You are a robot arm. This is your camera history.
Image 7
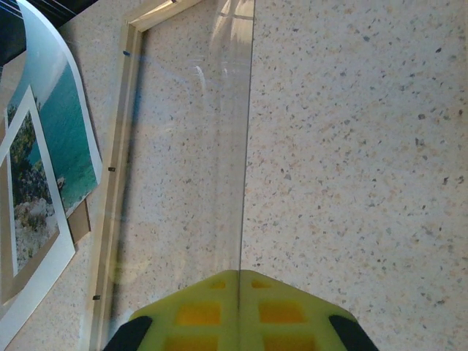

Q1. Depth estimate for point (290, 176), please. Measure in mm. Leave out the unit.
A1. 210

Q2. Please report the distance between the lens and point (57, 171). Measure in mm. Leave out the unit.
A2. 439

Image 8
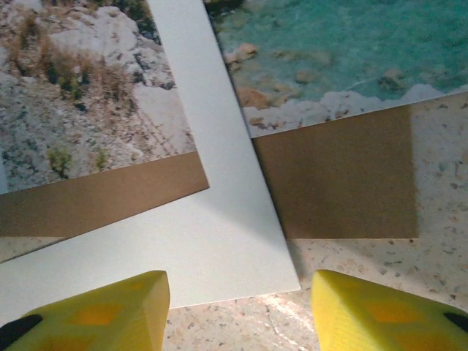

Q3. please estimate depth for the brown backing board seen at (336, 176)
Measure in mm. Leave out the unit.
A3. 105

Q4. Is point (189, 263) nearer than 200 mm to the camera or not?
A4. yes

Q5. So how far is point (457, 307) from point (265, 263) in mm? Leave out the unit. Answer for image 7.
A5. 113

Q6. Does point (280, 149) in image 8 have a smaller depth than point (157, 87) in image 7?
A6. yes

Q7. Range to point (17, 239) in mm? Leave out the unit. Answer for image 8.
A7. 190

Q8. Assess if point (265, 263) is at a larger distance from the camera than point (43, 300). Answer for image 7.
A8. no

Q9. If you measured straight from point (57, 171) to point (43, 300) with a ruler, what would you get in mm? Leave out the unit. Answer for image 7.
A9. 189

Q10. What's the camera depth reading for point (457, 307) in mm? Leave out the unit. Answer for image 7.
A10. 145

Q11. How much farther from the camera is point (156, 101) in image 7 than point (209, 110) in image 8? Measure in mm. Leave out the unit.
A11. 196

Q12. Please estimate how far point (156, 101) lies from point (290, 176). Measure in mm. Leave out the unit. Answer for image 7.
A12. 188

